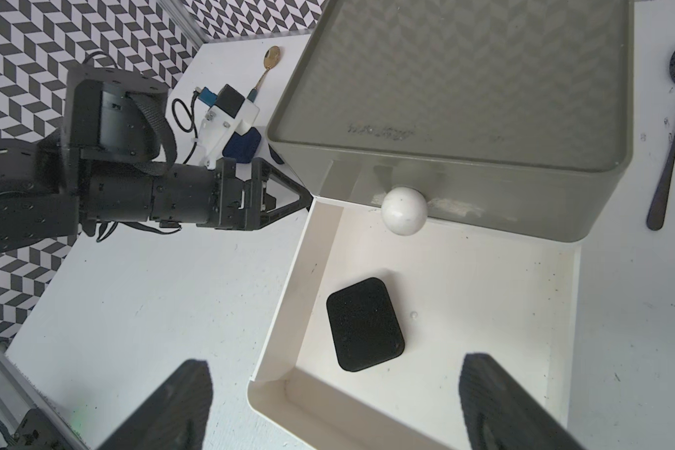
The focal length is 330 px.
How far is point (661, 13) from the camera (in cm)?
39.3
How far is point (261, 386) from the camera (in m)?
0.264
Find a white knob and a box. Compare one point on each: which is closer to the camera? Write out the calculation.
White knob: pixel (402, 206), depth ≈ 19.3 cm
Box: pixel (488, 285), depth ≈ 26.3 cm
Depths: 19.3 < 26.3
Closer to the camera: white knob
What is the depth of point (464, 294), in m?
0.269
